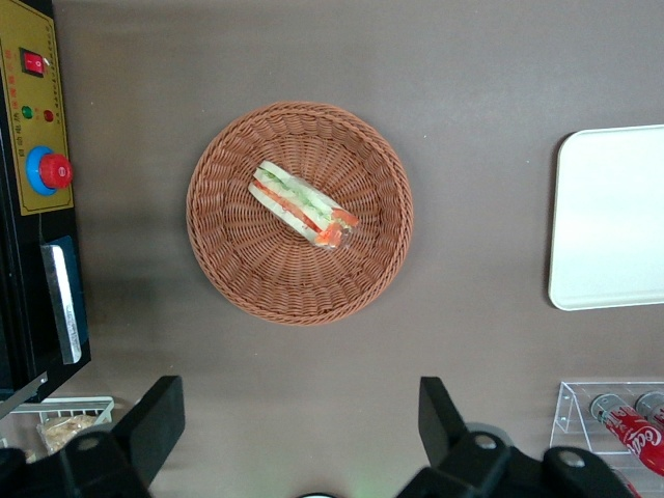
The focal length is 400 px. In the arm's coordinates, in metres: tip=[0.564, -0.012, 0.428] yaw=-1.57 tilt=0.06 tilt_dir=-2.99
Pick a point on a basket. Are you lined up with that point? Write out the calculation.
Basket: pixel (282, 279)
Where the gripper would land: (319, 241)
Gap right in the picture ≈ -0.058 m
Gap up in the picture ≈ -0.080 m
Picture right, in the arm's axes = (cos(yaw), sin(yaw)) = (cos(-1.57), sin(-1.57)) = (0.001, -1.000)
Picture up, in the arm's axes = (-sin(yaw), cos(yaw)) = (1.000, 0.001)
Move = gap right × picture right + gap up × picture up = -0.058 × (0.001, -1.000) + (-0.080) × (1.000, 0.001) = (-0.080, 0.058) m
New position = tip + move = (0.564, -0.012) + (-0.080, 0.058) = (0.484, 0.046) m
Distance to move = √((-0.080)² + 0.058²) = 0.099 m
Lined up (within 0.02 m)? 0.099 ≥ 0.02, so no
